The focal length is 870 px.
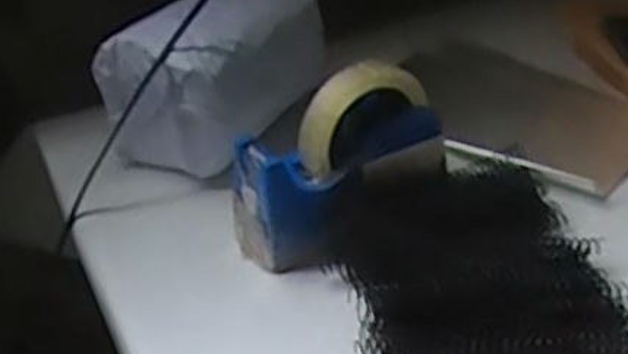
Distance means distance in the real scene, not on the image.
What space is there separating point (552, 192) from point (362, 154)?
0.505ft

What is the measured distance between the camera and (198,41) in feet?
2.18

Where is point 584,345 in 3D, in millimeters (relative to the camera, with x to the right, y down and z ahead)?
(164, 102, 526)

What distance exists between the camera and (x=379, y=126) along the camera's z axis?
0.62 metres

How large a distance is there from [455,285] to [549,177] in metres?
0.17

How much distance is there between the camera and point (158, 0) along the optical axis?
0.68m

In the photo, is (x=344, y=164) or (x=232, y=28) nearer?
(x=344, y=164)

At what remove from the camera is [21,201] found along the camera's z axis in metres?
0.90

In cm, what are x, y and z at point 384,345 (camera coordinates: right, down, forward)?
(4.4, 10.5, 54.1)

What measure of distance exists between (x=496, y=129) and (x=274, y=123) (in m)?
0.26

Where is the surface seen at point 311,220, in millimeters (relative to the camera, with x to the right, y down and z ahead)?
(-2, 30, 607)

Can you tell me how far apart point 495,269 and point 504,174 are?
0.410 feet

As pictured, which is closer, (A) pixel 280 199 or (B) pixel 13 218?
(A) pixel 280 199

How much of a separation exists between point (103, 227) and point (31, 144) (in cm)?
19.7

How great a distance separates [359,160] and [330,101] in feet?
0.17

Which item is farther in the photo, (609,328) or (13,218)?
(13,218)

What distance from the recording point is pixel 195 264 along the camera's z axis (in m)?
0.63

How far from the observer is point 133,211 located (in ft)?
2.26

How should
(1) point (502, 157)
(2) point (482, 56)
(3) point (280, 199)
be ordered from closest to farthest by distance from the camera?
(3) point (280, 199)
(1) point (502, 157)
(2) point (482, 56)

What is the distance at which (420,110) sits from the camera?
25.36 inches

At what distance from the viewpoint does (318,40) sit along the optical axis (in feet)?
2.62

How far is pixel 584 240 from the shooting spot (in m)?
0.60

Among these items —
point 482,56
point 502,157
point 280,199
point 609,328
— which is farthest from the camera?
point 482,56
